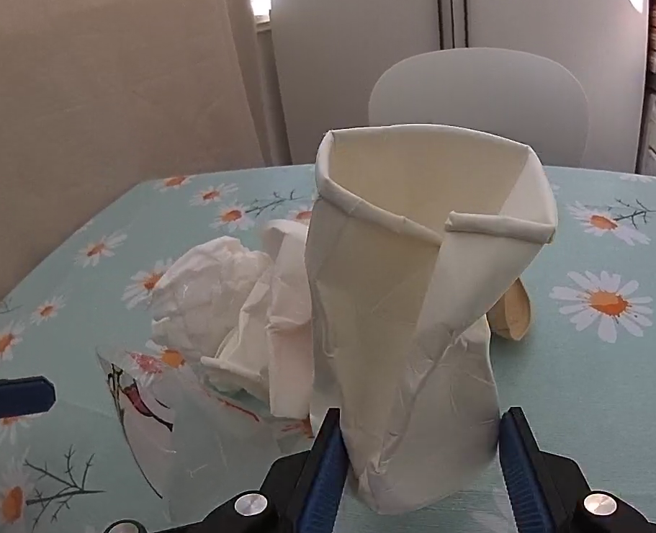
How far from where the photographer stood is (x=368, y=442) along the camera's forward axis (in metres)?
0.099

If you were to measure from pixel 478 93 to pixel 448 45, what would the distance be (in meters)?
0.373

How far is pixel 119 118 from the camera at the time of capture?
520mm

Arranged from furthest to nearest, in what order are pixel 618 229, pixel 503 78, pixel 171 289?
pixel 503 78, pixel 618 229, pixel 171 289

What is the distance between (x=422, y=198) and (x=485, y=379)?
0.155 ft

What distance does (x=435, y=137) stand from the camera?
0.102m

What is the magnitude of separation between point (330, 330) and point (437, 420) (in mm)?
33

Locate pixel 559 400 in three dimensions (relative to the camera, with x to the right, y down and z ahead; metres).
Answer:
(0.098, 0.057, 0.165)

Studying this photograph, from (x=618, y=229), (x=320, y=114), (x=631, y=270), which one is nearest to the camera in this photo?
(x=631, y=270)

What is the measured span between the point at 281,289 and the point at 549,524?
119mm

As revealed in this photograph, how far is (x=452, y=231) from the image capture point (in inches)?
3.35

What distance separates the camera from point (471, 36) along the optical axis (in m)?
0.948

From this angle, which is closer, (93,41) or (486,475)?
(486,475)

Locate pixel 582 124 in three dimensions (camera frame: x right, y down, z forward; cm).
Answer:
(42.4, -26.0, 64.9)

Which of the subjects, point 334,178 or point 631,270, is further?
point 631,270

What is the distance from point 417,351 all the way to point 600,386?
0.434 feet

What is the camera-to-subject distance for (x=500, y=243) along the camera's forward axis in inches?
3.18

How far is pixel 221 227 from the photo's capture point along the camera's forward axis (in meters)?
0.376

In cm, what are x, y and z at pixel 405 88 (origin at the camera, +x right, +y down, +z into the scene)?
(12.8, -32.7, 75.6)

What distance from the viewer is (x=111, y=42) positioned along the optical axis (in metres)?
0.480

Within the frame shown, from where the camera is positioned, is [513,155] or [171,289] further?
[171,289]

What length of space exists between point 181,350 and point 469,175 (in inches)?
5.74

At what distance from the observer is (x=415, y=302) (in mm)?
91
